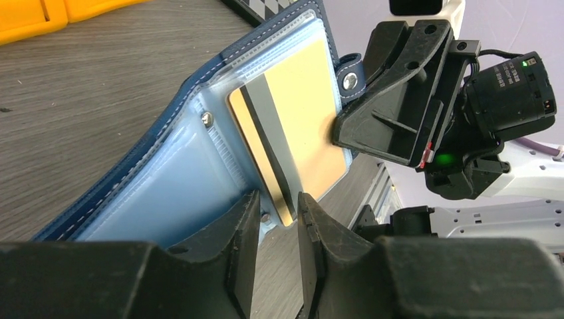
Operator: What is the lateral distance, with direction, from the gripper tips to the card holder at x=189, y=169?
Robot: 3.3 cm left.
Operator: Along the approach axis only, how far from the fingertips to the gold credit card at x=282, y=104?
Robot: About 2.0 cm.
